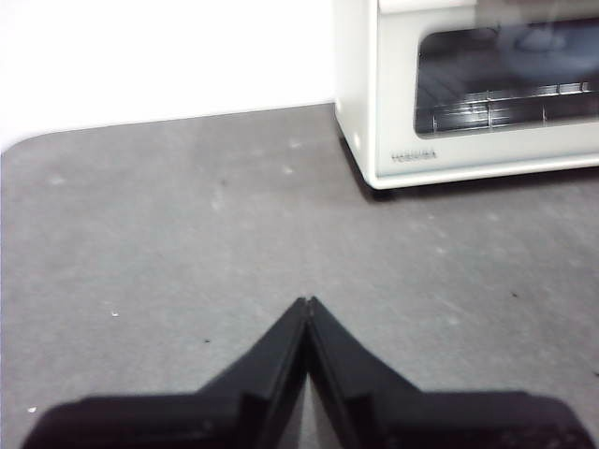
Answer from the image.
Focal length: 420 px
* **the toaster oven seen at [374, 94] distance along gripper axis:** 10 inches.
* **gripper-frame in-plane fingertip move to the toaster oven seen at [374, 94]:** 2 inches to the right and 2 inches up.
